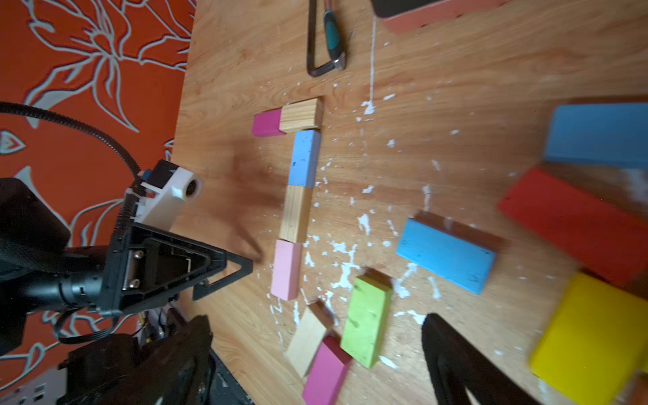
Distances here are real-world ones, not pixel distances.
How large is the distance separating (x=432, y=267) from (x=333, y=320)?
0.115m

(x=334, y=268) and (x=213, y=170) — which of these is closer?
(x=334, y=268)

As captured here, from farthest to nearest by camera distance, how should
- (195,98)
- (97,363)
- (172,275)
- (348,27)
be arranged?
(195,98)
(97,363)
(348,27)
(172,275)

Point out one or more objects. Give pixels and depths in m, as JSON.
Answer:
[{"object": "loose blue block", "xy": [445, 259], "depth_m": 0.160}, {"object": "red block", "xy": [575, 217], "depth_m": 0.122}, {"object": "light blue block", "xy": [304, 159], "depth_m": 0.259}]

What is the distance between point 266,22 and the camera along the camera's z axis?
14.53 inches

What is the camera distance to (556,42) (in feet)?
0.482

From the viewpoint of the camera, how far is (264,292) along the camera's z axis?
0.984 ft

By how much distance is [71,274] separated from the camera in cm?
21.8

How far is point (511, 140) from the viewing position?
0.155 meters

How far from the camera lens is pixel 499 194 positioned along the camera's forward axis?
156mm

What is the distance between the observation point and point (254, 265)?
319 millimetres

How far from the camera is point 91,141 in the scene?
514 mm

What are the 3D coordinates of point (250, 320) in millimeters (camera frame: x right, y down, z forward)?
(-91, 156, 311)

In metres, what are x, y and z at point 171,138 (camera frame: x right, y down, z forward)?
(-0.406, -0.153, 0.634)

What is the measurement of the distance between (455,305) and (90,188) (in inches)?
28.56

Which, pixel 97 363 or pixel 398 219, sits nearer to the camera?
pixel 398 219

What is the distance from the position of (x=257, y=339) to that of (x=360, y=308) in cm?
17.8

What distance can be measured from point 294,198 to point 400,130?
0.428 feet
